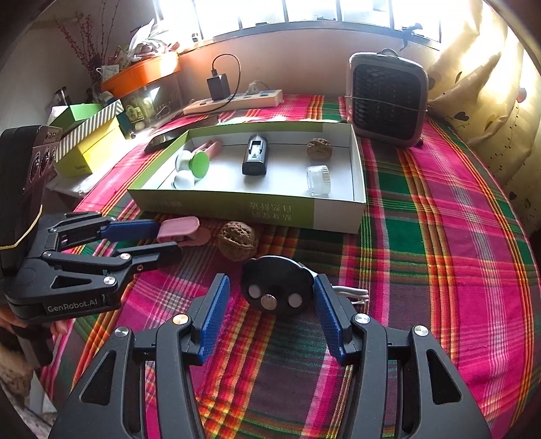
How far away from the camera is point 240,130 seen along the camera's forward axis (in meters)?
0.266

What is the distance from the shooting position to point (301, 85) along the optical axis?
0.473 meters

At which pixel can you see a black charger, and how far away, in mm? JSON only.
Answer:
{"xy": [218, 87], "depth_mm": 414}

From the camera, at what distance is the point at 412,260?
13.6cm

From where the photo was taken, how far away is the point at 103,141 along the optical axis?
38.0 centimetres

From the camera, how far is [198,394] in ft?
0.315

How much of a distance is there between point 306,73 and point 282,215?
0.499 meters

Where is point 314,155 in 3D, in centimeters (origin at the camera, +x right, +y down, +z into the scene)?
(5.2, -8.0, 22.3)

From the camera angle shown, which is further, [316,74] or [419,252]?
[316,74]

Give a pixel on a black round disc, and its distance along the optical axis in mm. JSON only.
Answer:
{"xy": [277, 289], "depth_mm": 117}

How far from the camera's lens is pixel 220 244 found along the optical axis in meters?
0.152

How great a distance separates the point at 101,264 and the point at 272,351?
4.64 inches

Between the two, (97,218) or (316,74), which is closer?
(97,218)

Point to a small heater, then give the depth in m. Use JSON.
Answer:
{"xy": [387, 101], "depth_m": 0.204}

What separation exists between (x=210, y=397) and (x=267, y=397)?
0.037 metres

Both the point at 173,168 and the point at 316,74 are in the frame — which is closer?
the point at 173,168

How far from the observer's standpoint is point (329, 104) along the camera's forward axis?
0.390 meters

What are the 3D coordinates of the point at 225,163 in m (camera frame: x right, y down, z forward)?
(-0.056, -0.081, 0.256)

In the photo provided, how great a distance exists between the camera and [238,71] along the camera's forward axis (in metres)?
0.488

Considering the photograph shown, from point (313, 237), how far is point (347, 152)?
14.0 cm

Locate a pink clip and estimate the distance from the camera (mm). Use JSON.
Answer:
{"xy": [183, 228], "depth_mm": 163}
